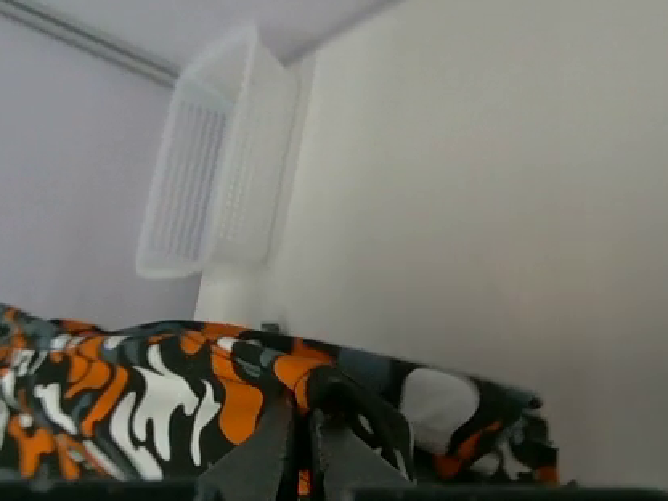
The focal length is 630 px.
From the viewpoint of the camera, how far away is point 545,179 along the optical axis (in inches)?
22.25

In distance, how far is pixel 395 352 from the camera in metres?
0.638

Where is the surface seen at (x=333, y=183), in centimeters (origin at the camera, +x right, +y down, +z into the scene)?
(-0.5, -8.1, 78.8)

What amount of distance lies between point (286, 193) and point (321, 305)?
0.191 meters

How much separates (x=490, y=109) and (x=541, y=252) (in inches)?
6.47

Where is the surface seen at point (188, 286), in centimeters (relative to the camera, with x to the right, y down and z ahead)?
(-23.8, 5.7, 101.6)

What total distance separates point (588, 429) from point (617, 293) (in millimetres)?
104

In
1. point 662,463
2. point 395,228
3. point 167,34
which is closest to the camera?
point 662,463

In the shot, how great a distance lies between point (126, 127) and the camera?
1036 millimetres

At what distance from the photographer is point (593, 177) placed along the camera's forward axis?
533 millimetres

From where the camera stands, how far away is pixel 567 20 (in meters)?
0.597

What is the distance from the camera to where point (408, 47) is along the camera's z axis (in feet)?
2.470

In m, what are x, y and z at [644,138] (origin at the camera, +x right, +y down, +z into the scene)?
(0.237, -0.086, 0.510)

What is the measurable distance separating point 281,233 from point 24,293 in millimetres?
403

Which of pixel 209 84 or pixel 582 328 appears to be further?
pixel 209 84

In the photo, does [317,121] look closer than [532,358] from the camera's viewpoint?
No

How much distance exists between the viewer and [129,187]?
1.033 meters

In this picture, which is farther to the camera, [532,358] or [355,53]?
[355,53]

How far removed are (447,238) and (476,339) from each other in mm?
110

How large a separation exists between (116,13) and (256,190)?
1.202 ft

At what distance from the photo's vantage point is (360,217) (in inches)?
28.89

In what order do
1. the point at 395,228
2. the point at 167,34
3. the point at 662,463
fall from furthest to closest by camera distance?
the point at 167,34, the point at 395,228, the point at 662,463

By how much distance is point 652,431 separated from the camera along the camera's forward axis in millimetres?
442
